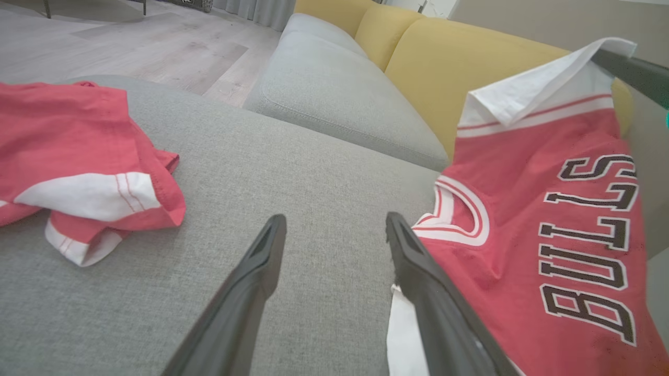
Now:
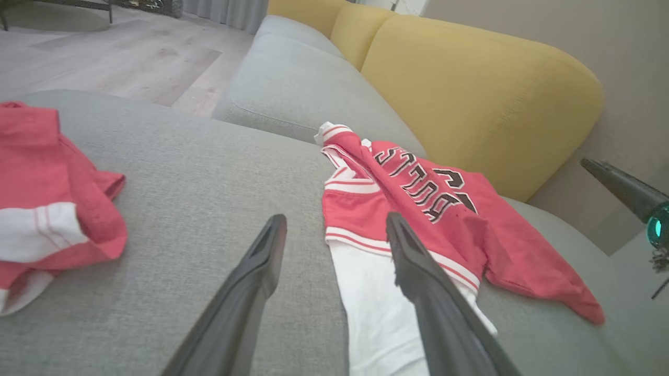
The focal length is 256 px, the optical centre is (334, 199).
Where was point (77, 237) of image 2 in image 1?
[152, 202]
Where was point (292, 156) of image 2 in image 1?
[324, 149]
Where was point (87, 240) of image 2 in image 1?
[159, 206]
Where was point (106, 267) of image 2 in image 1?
[167, 234]
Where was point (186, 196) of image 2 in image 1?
[232, 177]
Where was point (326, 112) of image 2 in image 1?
[352, 109]
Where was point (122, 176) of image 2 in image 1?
[177, 156]
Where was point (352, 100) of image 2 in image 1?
[377, 100]
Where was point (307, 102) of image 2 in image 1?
[334, 99]
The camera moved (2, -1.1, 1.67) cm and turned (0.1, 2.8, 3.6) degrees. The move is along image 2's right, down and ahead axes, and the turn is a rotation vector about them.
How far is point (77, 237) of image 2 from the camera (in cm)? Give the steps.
Match in image 1: (152, 202)
Lens distortion: too large to triangulate
Estimated depth ≈ 13.1 cm
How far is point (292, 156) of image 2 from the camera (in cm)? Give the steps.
Match in image 1: (324, 149)
Lens distortion: small
Without the rotation = (324, 149) rotated by (-0.1, -2.8, -3.6) degrees = (308, 150)
Parallax in x = 308 - 292 = 16 px
Pixels from centre = 308 - 334 = -26 px
Depth = (focal length × move right - pixels from centre × move ahead) / parallax = (256 × 2 - (-26) × 1.67) / 16 = (512 - (-43.42)) / 16 = 555.42 / 16 = 34.7 cm
